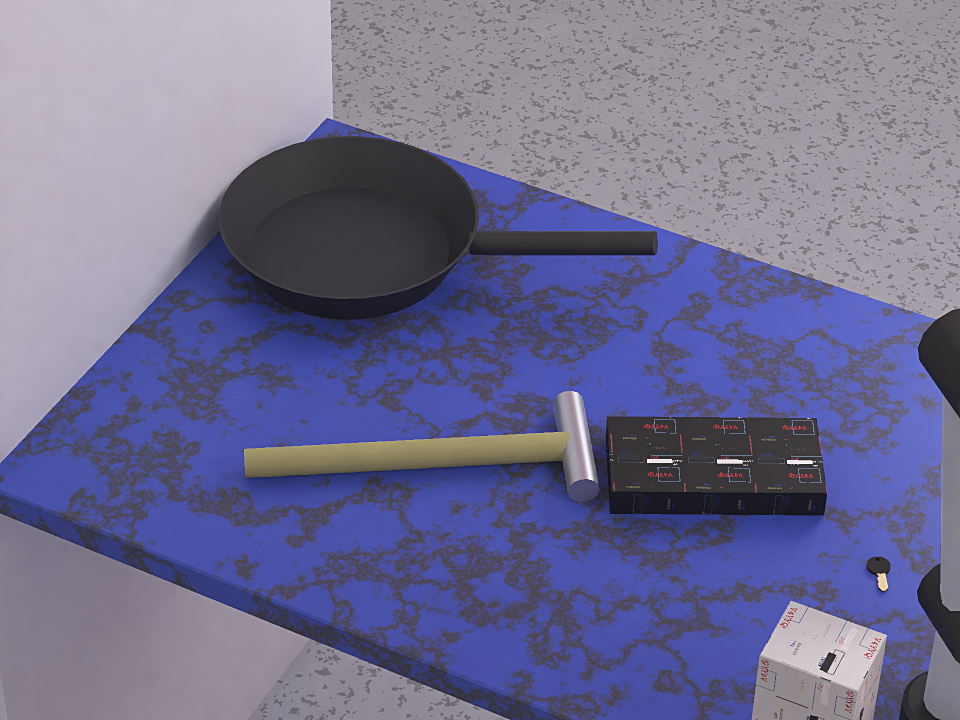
The camera depth at the box at 715,466 is 8 feet.
The pan at 372,227 and the hammer at 448,452 sit about 1 foot from each other.
The image puts the hammer at 448,452 at a depth of 8 feet.
Comparing pixel 221,700 and pixel 49,421, the smaller distance from the camera belongs to pixel 49,421.
The pan at 372,227 has a depth from the camera of 9 feet.
As the crow flies, pixel 49,421 to pixel 682,417 is 2 feet.
Pixel 856,715 and the box at 715,466 are 1 foot apart.
From the lens, the key at 879,570 is about 7 feet away.
